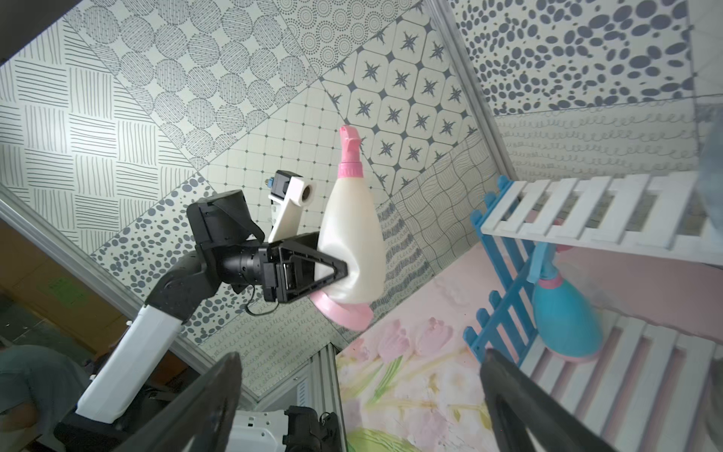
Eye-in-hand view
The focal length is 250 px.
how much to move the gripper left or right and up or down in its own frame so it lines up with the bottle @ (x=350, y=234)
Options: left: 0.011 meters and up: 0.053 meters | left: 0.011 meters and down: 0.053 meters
left: 0.011 meters and down: 0.053 meters
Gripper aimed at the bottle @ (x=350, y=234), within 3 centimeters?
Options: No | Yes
No
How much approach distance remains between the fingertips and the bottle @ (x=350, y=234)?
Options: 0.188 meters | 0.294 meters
0.188 meters
